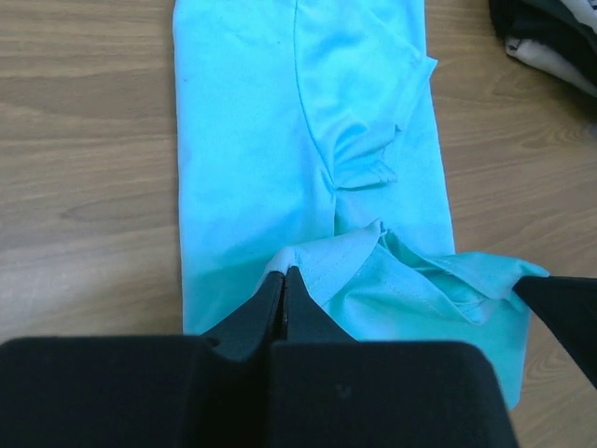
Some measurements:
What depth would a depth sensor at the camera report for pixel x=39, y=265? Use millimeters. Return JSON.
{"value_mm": 190}
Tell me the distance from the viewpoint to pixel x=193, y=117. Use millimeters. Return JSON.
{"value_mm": 223}
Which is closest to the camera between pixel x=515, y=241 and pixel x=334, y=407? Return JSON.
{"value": "pixel x=334, y=407"}
